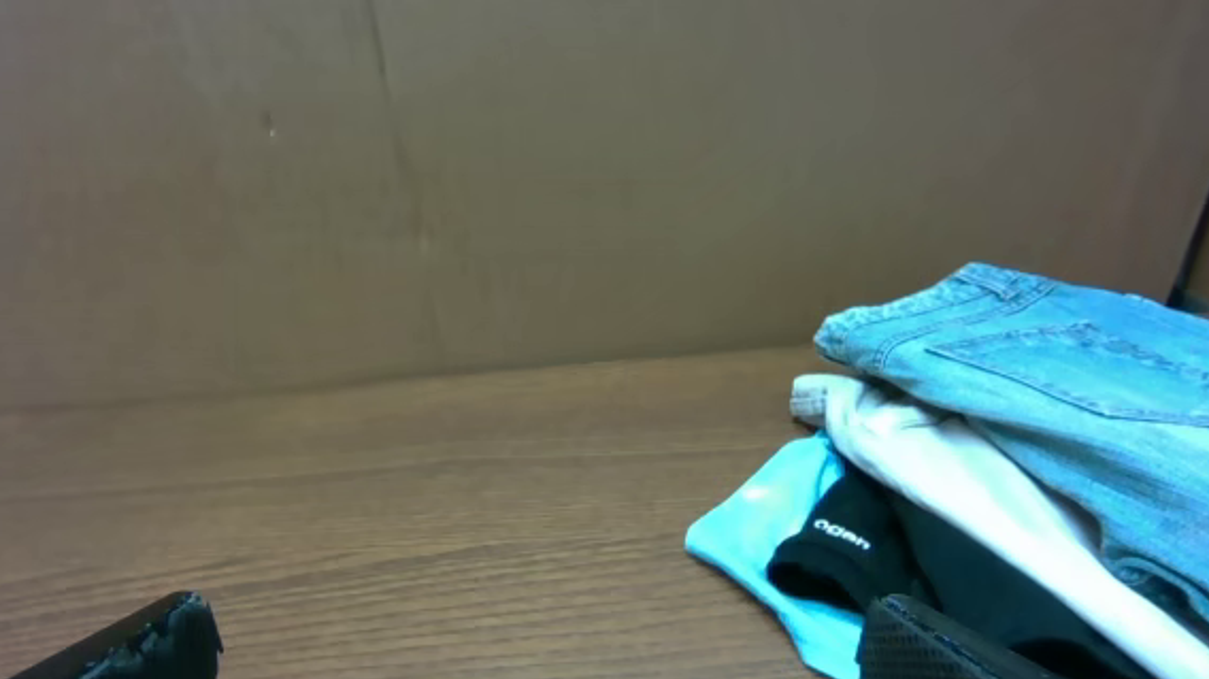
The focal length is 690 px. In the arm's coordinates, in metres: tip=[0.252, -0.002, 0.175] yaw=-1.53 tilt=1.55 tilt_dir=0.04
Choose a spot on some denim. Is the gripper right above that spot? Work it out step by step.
Denim: at (1080, 371)
Spot straight below the gripper: below the image
Offset right in the image: about 0.292 m
Offset up in the image: about 0.277 m
Image right, in the arm's axes = (cos(yaw), sin(yaw)) = (cos(-1.53), sin(-1.53)) = (0.041, -0.999)
Image up, in the arm's axes = (-sin(yaw), cos(yaw)) = (0.999, 0.041)
Move = offset right * image right + offset up * image up = 0.292 * (0.041, -0.999) + 0.277 * (0.999, 0.041) = (0.289, -0.280) m
New position = tip + move = (0.252, -0.002) + (0.289, -0.280) = (0.541, -0.282) m
Distance to move = sqrt(0.289^2 + (-0.280)^2) = 0.402 m
Lined up (within 0.02 m)? 0.402 >= 0.02, so no
